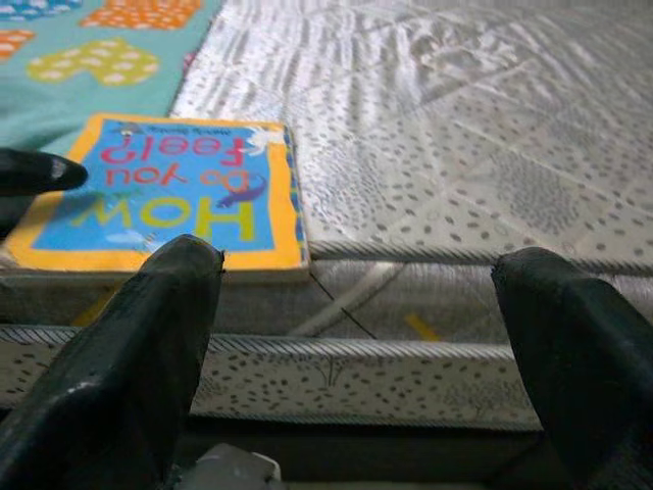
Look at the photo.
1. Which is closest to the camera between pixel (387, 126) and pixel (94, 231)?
Pixel (94, 231)
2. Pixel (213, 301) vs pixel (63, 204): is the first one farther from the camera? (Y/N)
N
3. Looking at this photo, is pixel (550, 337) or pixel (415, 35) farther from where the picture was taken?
Pixel (415, 35)
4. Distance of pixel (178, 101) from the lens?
41 centimetres
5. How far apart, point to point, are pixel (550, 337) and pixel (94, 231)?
25 centimetres
